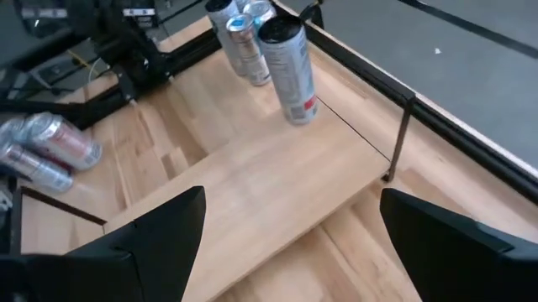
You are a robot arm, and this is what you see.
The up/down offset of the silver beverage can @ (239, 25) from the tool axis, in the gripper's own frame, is 9.5 cm up.
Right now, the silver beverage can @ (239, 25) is 44.5 cm from the gripper tips.
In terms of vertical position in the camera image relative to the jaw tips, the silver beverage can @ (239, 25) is further up.
